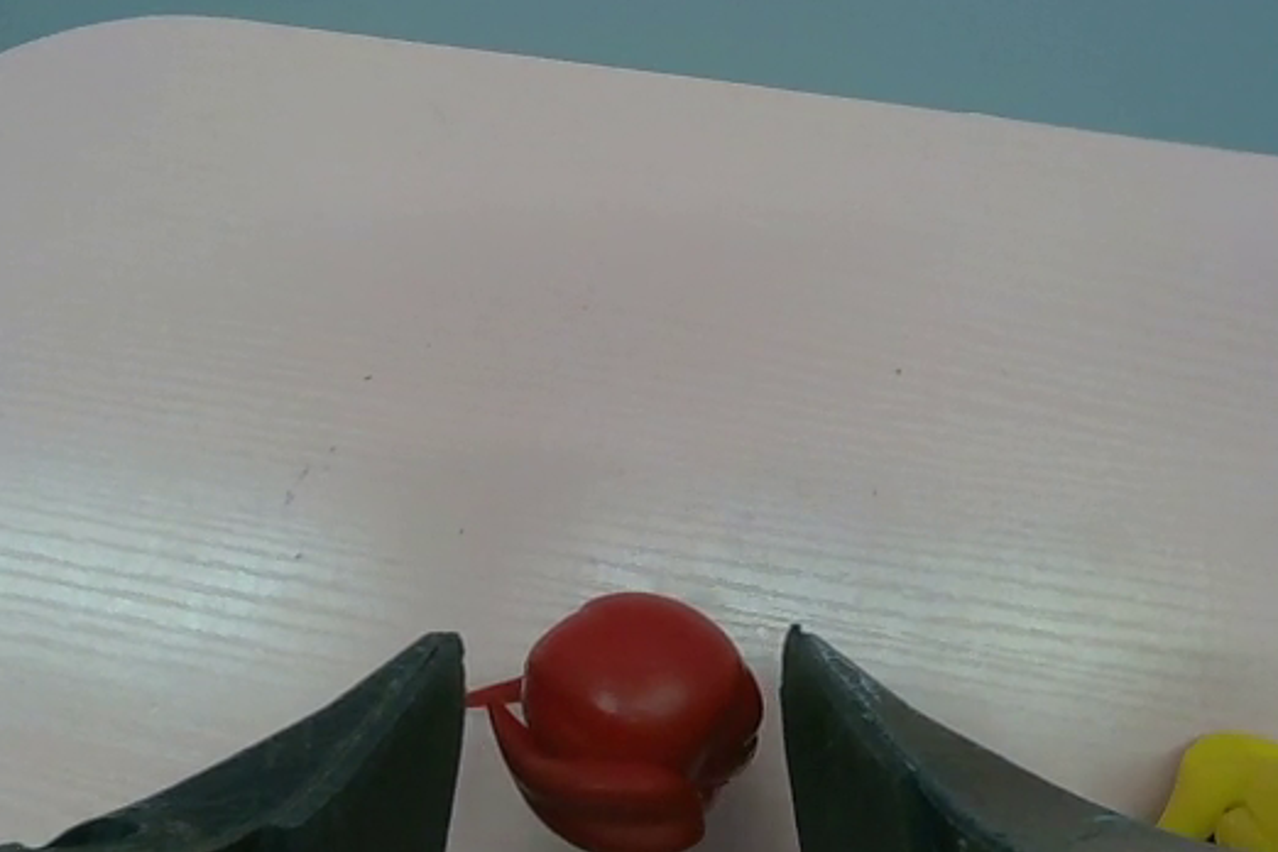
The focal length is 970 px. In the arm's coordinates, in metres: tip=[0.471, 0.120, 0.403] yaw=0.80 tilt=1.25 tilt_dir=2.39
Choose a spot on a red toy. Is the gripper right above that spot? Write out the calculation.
Red toy: pixel (637, 696)
Going straight down, the gripper lands at: (617, 645)
Offset right in the picture ≈ 0.003 m
Offset up in the picture ≈ -0.012 m
Picture right, in the arm's axes = (cos(yaw), sin(yaw)) = (cos(0.80), sin(0.80)) = (0.697, 0.717)
Picture up, in the arm's axes = (-sin(yaw), cos(yaw)) = (-0.717, 0.697)
Move = offset right × picture right + offset up × picture up = 0.003 × (0.697, 0.717) + (-0.012) × (-0.717, 0.697) = (0.011, -0.006) m
Target = tip + move = (0.471, 0.120) + (0.011, -0.006) = (0.482, 0.114) m
Length of the move = √(0.011² + (-0.006)²) = 0.013 m
Lined up (within 0.02 m)? 0.013 < 0.02, so yes
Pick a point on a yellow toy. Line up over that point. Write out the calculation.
Yellow toy: pixel (1252, 794)
Going straight down, the gripper lands at: (617, 645)
Offset right in the picture ≈ 0.092 m
Offset up in the picture ≈ -0.023 m
Picture right, in the arm's axes = (cos(yaw), sin(yaw)) = (cos(0.80), sin(0.80)) = (0.697, 0.717)
Picture up, in the arm's axes = (-sin(yaw), cos(yaw)) = (-0.717, 0.697)
Move = offset right × picture right + offset up × picture up = 0.092 × (0.697, 0.717) + (-0.023) × (-0.717, 0.697) = (0.081, 0.050) m
Target = tip + move = (0.471, 0.120) + (0.081, 0.050) = (0.552, 0.170) m
Length of the move = √(0.081² + 0.050²) = 0.095 m
Lined up to begin with (within 0.02 m)? 0.095 ≥ 0.02, so no
